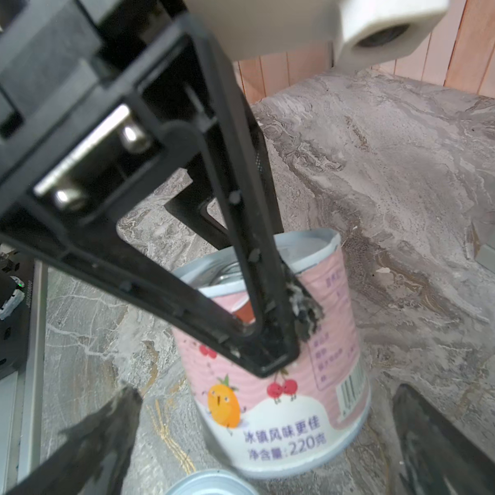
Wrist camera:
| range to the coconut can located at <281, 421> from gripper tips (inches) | 0.5 |
